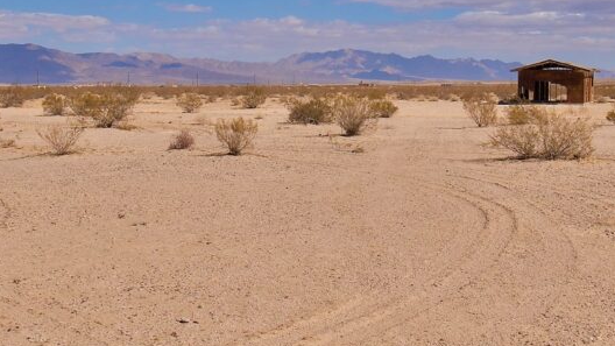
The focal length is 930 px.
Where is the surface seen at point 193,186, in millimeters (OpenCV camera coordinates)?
(-2022, 245, 16570)

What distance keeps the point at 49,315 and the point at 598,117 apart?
35.6m

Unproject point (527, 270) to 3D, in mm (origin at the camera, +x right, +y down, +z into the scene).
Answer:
(2336, 1037, 9927)

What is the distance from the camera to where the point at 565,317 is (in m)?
8.12

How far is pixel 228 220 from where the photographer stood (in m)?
13.2

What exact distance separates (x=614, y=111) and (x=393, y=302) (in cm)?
3030

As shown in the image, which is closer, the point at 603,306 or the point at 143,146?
the point at 603,306

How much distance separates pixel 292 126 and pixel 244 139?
1089 cm

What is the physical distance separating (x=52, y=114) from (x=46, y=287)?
34246mm

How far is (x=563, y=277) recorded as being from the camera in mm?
9615

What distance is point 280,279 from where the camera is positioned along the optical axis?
9.69 metres

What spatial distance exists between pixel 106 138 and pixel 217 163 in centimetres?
841

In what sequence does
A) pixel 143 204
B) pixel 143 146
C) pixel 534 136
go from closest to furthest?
pixel 143 204
pixel 534 136
pixel 143 146

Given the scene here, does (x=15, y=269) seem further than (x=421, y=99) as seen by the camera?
No

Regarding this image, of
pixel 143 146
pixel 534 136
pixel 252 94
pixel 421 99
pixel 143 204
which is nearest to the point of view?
pixel 143 204

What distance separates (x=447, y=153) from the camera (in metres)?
22.7

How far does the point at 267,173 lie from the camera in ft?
61.3

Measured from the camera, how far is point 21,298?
8850 millimetres

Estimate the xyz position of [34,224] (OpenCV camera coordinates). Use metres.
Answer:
(-3.78, 0.71, 12.93)

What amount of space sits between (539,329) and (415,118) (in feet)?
105

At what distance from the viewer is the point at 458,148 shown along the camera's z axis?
78.4 ft

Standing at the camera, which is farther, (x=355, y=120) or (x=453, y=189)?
(x=355, y=120)

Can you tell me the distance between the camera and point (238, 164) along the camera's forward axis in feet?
65.9
